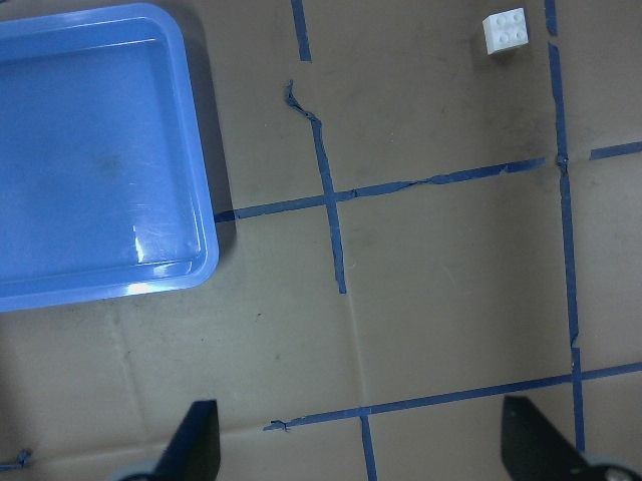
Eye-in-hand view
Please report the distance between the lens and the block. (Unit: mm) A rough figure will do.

Roughly 424 mm.

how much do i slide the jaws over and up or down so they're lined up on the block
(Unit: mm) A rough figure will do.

Right by 154 mm and up by 228 mm.

